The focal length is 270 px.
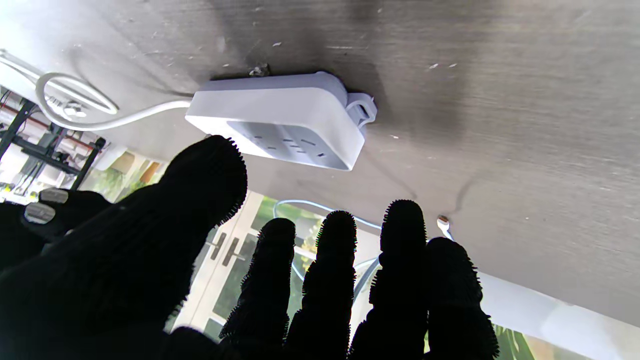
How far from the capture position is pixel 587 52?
0.245 ft

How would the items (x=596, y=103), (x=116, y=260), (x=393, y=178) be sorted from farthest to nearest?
(x=393, y=178) > (x=596, y=103) > (x=116, y=260)

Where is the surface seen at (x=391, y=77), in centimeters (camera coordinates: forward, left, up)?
(11.4, -2.9, 4.1)

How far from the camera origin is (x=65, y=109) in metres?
0.479

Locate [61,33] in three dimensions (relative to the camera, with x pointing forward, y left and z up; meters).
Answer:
(0.212, 0.204, 0.115)

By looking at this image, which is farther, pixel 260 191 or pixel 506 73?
pixel 260 191

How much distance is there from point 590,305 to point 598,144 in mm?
373

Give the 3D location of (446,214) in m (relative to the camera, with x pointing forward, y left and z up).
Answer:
(0.244, -0.112, -0.031)

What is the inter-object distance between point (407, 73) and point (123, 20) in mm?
163

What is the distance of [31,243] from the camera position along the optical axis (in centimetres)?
16.1

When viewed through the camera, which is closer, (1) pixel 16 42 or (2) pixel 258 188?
(1) pixel 16 42

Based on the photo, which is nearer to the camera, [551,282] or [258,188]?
[551,282]

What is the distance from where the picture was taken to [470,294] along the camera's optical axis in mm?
93

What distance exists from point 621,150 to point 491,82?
55 millimetres

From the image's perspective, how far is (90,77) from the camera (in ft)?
0.980

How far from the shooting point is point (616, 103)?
0.084 meters

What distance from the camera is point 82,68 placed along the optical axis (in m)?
0.279

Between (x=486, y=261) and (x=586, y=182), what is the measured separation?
0.872 ft

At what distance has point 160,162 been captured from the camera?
0.827m

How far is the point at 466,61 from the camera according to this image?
9.3cm

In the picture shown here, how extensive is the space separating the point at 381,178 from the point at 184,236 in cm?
18.3

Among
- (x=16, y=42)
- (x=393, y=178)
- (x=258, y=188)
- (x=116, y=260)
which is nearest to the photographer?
(x=116, y=260)
